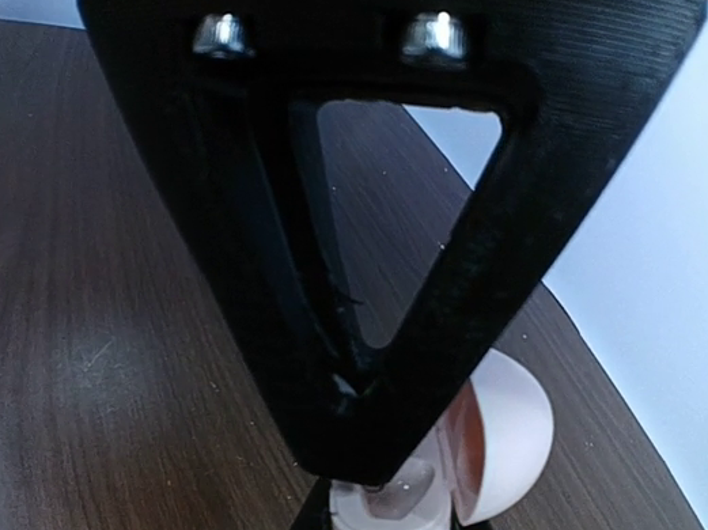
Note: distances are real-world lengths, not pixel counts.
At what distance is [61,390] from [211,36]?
0.244 m

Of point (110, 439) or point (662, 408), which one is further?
point (662, 408)

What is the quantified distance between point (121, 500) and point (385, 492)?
0.192m

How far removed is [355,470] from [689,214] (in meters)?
0.589

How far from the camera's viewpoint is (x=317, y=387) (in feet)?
0.200

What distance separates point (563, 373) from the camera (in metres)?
0.476

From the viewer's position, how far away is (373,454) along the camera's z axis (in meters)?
0.063

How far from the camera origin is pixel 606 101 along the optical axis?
0.108 ft

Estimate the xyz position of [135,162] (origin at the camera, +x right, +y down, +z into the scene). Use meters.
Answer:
(-0.187, -0.085, 0.357)

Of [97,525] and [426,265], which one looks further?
[426,265]

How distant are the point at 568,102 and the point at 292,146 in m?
0.047

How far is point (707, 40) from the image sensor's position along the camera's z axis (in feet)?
1.392

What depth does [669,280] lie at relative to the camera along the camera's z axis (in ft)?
1.609

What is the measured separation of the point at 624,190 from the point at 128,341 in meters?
0.585

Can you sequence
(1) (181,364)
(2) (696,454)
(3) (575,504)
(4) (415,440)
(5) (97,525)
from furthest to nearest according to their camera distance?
(2) (696,454) → (3) (575,504) → (1) (181,364) → (5) (97,525) → (4) (415,440)

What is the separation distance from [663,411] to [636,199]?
28.5cm

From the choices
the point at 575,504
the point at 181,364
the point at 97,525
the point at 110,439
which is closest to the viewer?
the point at 97,525

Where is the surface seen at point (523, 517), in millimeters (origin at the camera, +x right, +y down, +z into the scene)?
(130, 200, 309)

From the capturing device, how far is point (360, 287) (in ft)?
1.318

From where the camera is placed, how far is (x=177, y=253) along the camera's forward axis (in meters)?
0.320

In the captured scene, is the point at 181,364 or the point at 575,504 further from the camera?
the point at 575,504

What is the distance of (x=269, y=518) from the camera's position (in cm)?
22.8

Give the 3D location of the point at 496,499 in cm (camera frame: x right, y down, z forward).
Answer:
(2.3, 3.9, 6.7)
